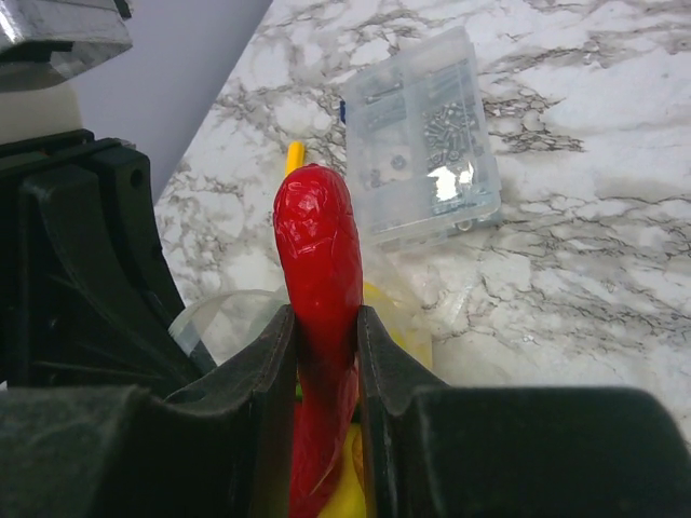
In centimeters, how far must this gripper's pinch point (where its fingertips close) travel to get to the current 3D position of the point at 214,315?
5.8

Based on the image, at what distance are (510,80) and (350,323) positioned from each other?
14.39 inches

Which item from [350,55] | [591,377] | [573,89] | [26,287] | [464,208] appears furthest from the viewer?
[350,55]

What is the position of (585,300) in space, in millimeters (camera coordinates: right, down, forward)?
(174, 29, 309)

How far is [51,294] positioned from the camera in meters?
0.15

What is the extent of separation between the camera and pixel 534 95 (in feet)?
1.26

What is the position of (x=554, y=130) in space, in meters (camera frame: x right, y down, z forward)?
(0.179, -0.114, 0.366)

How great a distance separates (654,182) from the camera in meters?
0.31

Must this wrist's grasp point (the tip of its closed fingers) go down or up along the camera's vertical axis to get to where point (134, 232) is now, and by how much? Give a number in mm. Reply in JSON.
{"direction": "up", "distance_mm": 31}

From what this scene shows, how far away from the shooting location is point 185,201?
623mm

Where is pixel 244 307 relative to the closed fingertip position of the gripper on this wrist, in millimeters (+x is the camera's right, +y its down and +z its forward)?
(-39, 0, 35)

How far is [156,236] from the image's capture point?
17.7cm

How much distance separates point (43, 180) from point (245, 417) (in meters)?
0.11

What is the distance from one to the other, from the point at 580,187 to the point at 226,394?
345 millimetres

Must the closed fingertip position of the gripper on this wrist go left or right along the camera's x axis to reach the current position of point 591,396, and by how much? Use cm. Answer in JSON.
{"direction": "right", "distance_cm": 2.5}

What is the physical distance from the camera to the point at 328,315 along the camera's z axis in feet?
0.43

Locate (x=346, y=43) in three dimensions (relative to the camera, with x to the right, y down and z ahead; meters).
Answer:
(-0.003, -0.284, 0.550)

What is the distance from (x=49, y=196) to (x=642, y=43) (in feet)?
1.43

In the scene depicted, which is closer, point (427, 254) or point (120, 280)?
point (120, 280)

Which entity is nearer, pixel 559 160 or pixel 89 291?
pixel 89 291

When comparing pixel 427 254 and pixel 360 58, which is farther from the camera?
pixel 360 58

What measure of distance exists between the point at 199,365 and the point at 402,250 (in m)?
0.26

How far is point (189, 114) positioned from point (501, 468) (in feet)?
2.53

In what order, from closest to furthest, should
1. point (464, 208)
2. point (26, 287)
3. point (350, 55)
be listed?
1. point (26, 287)
2. point (464, 208)
3. point (350, 55)

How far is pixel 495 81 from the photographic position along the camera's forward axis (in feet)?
1.35

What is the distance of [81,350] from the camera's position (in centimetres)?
16.7

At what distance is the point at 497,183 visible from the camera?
0.34m
